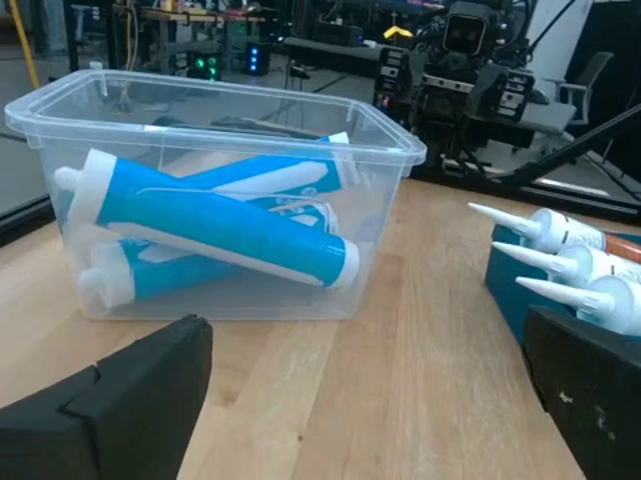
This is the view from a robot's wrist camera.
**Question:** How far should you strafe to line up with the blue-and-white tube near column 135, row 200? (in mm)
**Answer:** 125 millimeters left

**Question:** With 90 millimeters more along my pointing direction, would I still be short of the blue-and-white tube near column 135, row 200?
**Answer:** yep

